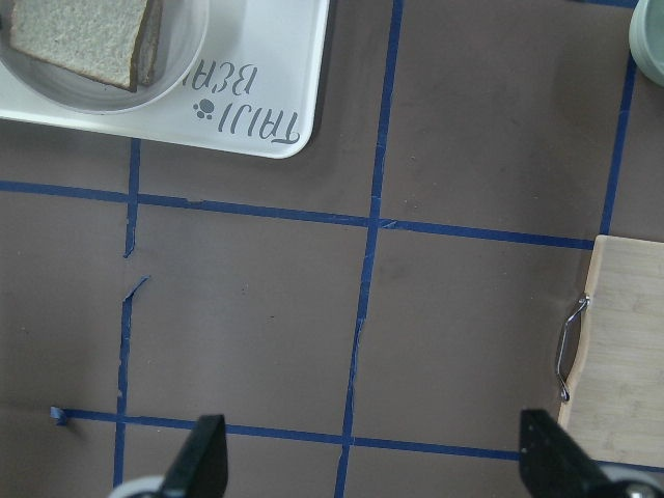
Q: For the next grasp on the bread at pixel <93, 38>, shift left or shift right?
A: left
Q: how far in front of the tool tip is the bread at pixel <93, 38>, along the approach
Give it in cm. Digits only.
A: 30
